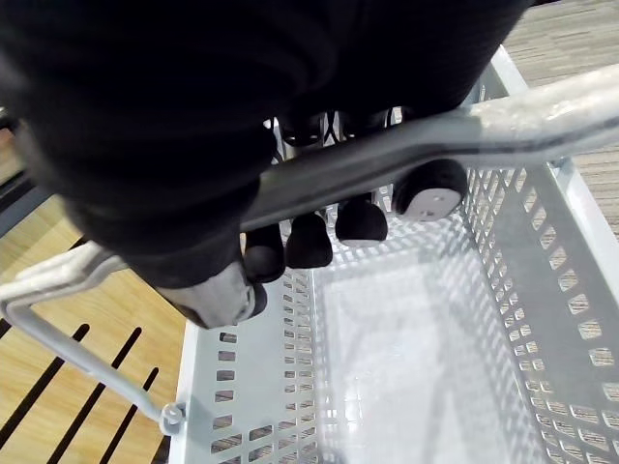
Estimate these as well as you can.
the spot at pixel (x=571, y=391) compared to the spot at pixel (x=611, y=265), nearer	the spot at pixel (x=611, y=265)
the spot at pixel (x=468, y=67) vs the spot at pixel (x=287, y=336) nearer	the spot at pixel (x=468, y=67)
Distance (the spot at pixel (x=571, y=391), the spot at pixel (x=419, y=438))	15.6 centimetres
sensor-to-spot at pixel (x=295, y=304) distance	34.1 centimetres
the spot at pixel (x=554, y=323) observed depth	18.3 centimetres
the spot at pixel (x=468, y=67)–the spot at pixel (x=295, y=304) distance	30.2 centimetres
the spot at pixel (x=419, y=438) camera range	28.8 centimetres
